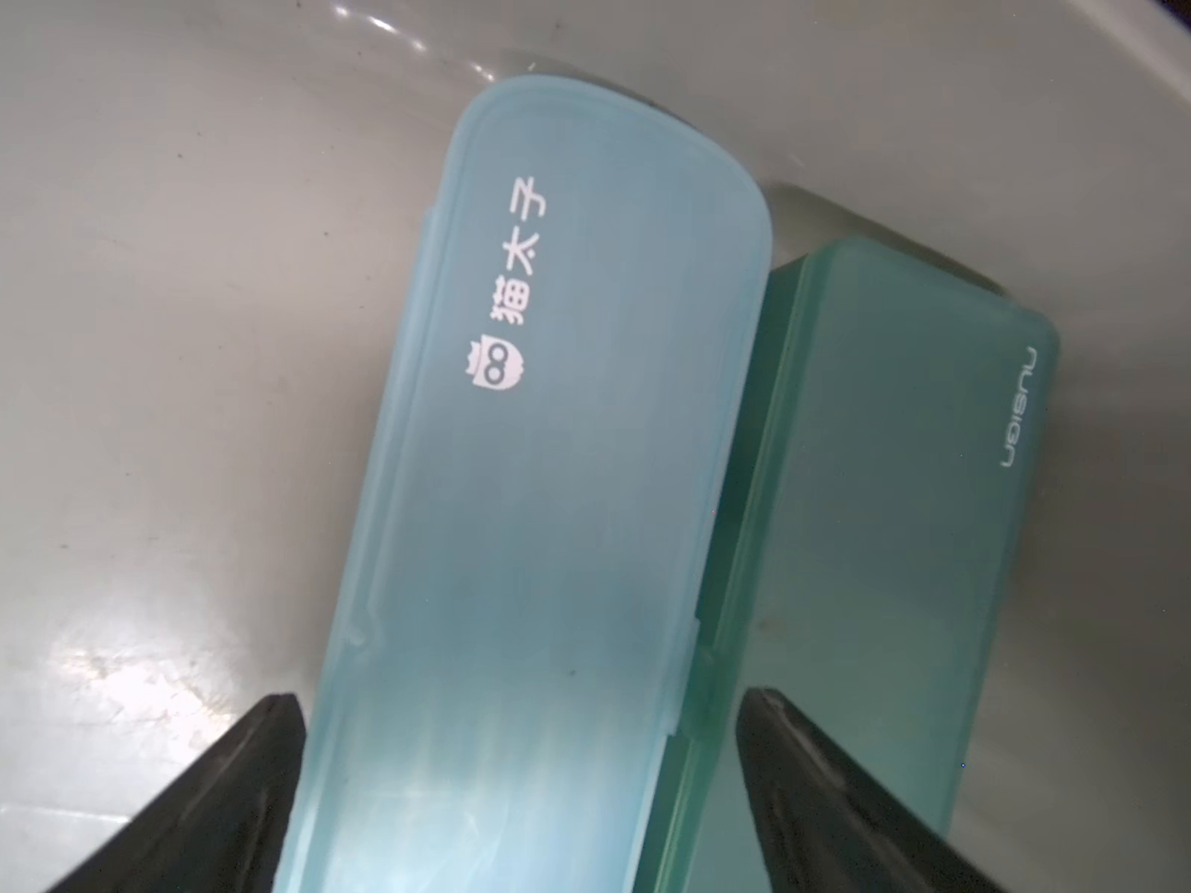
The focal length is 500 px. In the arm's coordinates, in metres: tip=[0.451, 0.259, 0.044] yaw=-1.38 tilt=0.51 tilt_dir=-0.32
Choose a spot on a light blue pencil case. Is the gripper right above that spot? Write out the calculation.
Light blue pencil case: at (569, 463)
Going straight down, the gripper lands at: (536, 728)
Gap right in the picture: about 0.007 m
Gap up in the picture: about 0.048 m
Picture right, in the arm's axes = (cos(yaw), sin(yaw)) = (cos(-1.38), sin(-1.38)) = (0.190, -0.982)
Picture up, in the arm's axes = (-sin(yaw), cos(yaw)) = (0.982, 0.190)
Move = gap right * picture right + gap up * picture up = 0.007 * (0.190, -0.982) + 0.048 * (0.982, 0.190) = (0.048, 0.002) m
Target = tip + move = (0.451, 0.259) + (0.048, 0.002) = (0.499, 0.261) m
Distance to move = sqrt(0.048^2 + 0.002^2) = 0.048 m
Lined up (within 0.02 m)? 0.048 >= 0.02, so no
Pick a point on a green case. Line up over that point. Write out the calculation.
Green case: at (878, 503)
Going straight down, the gripper lands at: (536, 728)
Gap right in the picture: about 0.075 m
Gap up in the picture: about 0.039 m
Picture right, in the arm's axes = (cos(yaw), sin(yaw)) = (cos(-1.38), sin(-1.38)) = (0.190, -0.982)
Picture up, in the arm's axes = (-sin(yaw), cos(yaw)) = (0.982, 0.190)
Move = gap right * picture right + gap up * picture up = 0.075 * (0.190, -0.982) + 0.039 * (0.982, 0.190) = (0.053, -0.066) m
Target = tip + move = (0.451, 0.259) + (0.053, -0.066) = (0.504, 0.193) m
Distance to move = sqrt(0.053^2 + (-0.066)^2) = 0.085 m
Already lined up (within 0.02 m)? 0.085 >= 0.02, so no
